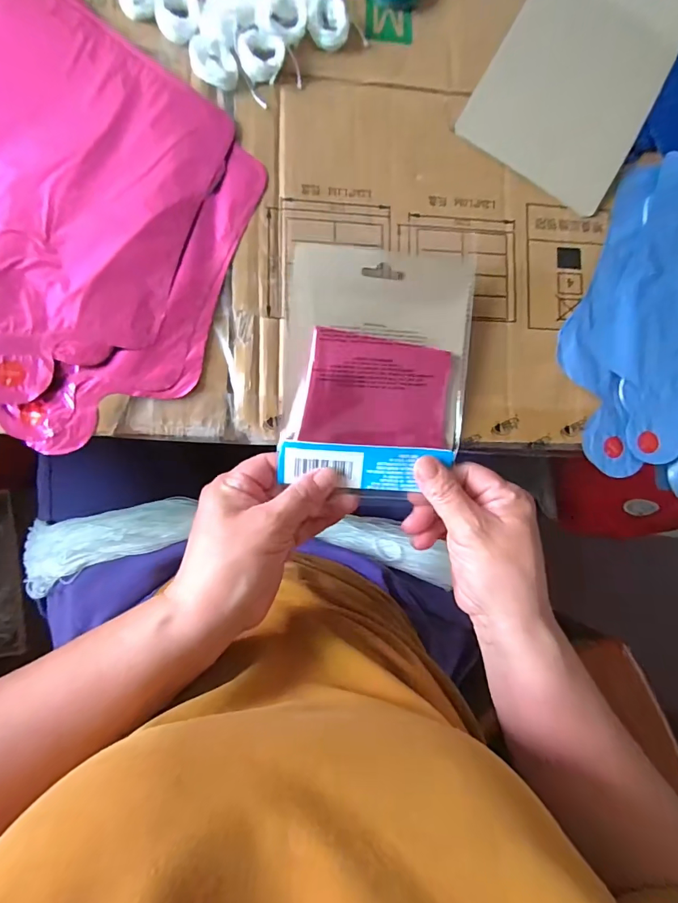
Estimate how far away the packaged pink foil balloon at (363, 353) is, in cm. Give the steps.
Opposite edges: (383, 250), (363, 490)
Actual size ≈ 15.6 cm
Apparent size = √((383 - 363)² + (490 - 250)²) = 241 px
Focal length ≈ 440 px
Depth = focal length × actual size / apparent size = 440 × 15.6 / 241 = 28.5 cm
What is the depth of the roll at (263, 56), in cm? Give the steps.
Opposite edges: (255, 27), (255, 85)
Actual size ≈ 3.8 cm
Apparent size = 85 - 27 = 58 px
Depth = focal length × actual size / apparent size = 440 × 3.8 / 58 = 28.8 cm
